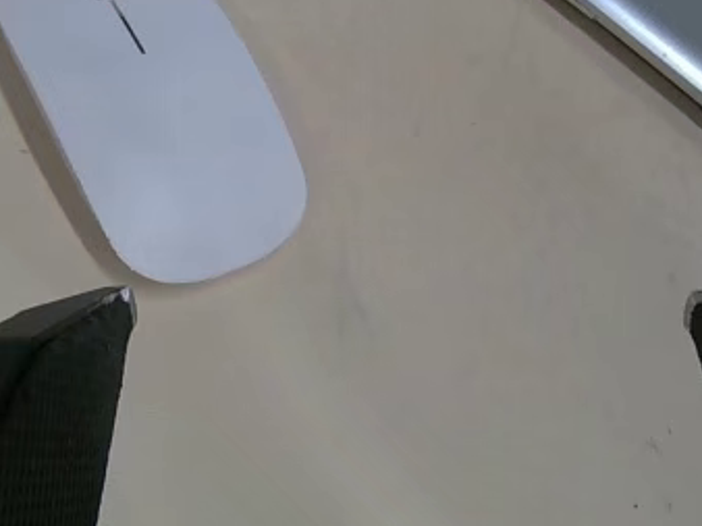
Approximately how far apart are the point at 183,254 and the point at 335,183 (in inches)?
1.86

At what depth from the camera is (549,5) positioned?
0.28 meters

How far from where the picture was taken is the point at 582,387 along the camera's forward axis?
0.21 m

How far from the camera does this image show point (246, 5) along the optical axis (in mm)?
241

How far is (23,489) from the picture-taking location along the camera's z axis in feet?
0.23

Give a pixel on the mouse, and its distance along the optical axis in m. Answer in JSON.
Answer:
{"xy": [142, 107], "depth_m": 0.205}

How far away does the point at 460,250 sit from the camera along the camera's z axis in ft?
0.71

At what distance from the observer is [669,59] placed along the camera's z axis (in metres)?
0.26

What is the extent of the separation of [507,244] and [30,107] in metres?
0.13

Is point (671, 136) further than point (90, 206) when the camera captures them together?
Yes

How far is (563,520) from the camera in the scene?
7.36 inches

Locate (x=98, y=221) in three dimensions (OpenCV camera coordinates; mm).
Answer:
(-59, -9, 188)

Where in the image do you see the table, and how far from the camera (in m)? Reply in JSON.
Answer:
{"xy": [455, 425], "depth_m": 0.192}

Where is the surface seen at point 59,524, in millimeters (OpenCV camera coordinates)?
(-27, 25, 76)

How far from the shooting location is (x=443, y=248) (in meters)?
0.22

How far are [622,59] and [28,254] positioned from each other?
0.20 meters

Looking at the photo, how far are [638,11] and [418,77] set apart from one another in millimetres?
80

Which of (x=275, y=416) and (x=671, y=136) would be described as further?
(x=671, y=136)

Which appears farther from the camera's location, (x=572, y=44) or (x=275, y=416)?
(x=572, y=44)
